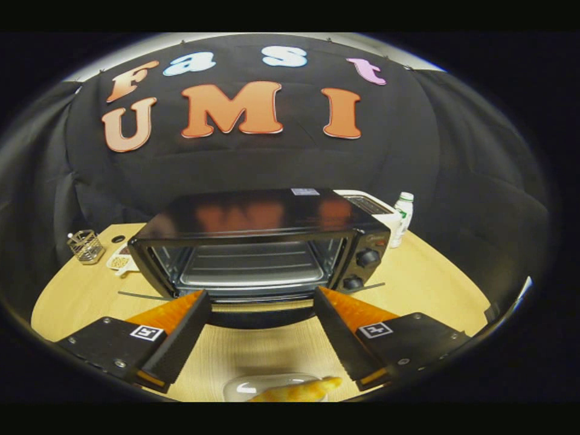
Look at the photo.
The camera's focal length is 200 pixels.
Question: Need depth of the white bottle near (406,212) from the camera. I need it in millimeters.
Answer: 488 mm

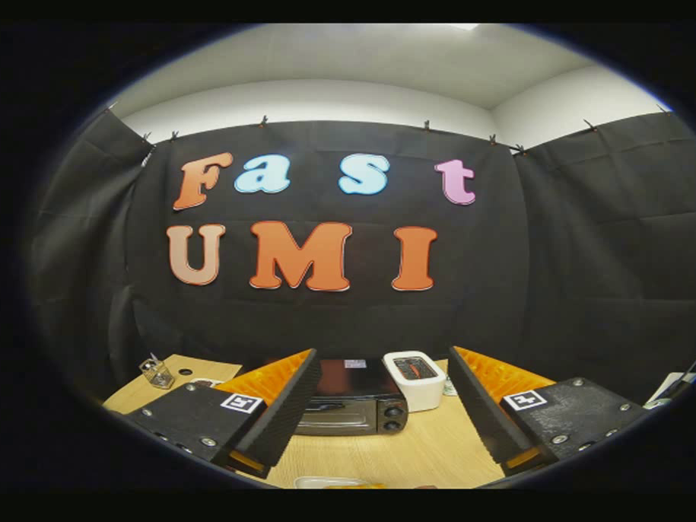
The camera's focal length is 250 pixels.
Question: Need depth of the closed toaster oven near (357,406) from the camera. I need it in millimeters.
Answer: 410 mm

